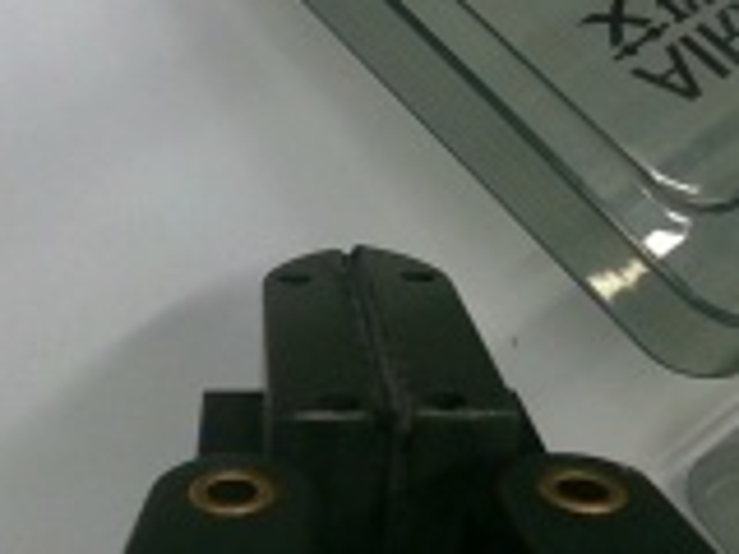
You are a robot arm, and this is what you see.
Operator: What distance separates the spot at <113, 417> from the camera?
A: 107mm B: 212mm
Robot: A
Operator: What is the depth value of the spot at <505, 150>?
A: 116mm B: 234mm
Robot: A
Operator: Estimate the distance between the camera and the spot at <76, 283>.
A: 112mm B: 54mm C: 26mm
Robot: A
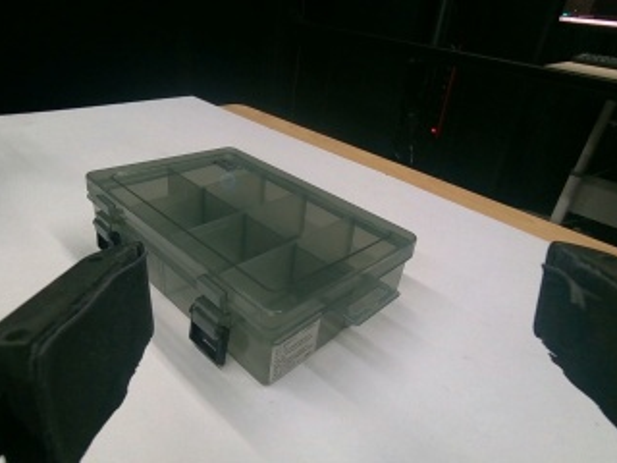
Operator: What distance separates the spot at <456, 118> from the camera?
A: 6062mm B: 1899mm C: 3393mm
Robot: B
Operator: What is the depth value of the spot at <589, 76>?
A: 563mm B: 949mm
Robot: B
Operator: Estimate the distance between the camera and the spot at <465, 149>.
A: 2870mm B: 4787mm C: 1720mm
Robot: C
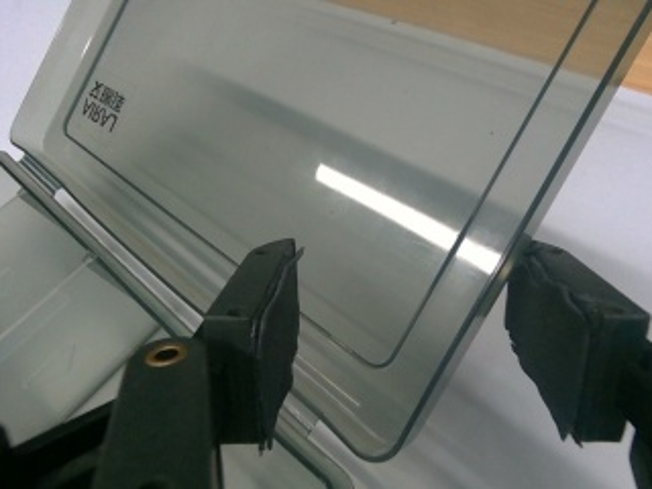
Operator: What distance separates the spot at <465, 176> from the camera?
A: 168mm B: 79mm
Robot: A
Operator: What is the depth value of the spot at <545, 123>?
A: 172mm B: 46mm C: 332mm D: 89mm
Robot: A
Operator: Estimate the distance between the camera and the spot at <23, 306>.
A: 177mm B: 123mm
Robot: A
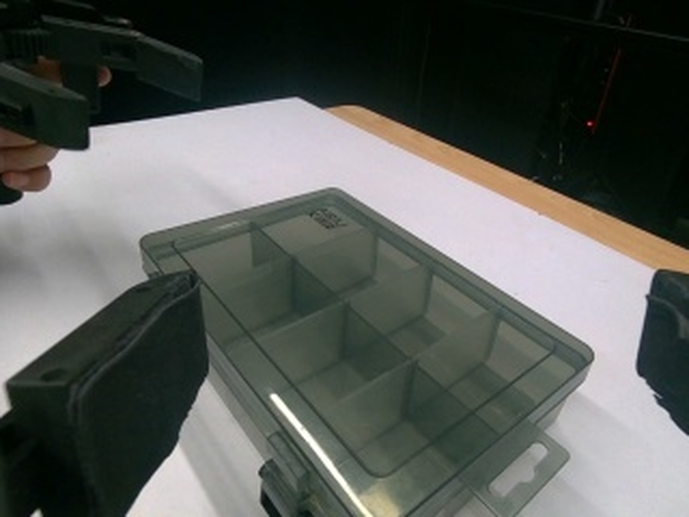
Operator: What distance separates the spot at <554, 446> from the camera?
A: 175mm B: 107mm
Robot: A
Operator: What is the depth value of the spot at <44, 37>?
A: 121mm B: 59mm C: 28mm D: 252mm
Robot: D
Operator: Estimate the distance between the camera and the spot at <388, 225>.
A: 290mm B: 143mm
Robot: A
